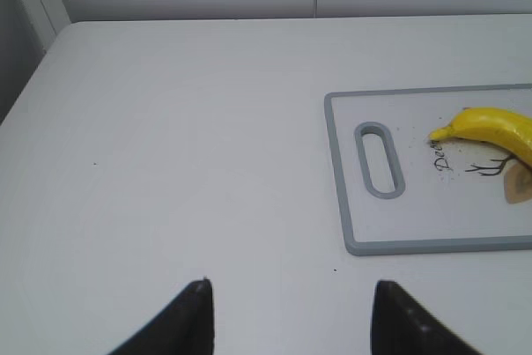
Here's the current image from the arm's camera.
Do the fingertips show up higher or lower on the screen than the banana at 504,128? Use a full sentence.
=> In the image, the fingertips appear lower than the banana at 504,128.
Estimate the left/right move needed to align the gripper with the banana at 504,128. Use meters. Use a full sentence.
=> The horizontal offset in the image from the tool tip to the banana at 504,128 is 0.22 meters to the right.
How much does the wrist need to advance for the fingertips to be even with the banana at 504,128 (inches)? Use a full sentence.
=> Only counting the approach direction, the banana at 504,128 is forward of the fingertip plane by 13 inches.
